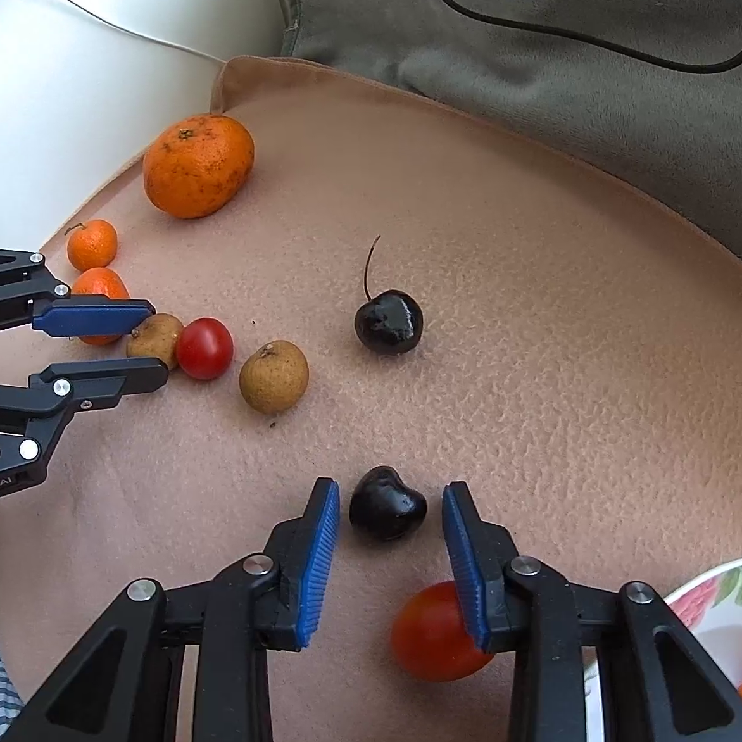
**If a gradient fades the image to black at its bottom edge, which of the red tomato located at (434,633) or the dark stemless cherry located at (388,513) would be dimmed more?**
the red tomato

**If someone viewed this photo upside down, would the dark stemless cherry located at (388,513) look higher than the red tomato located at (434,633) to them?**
no

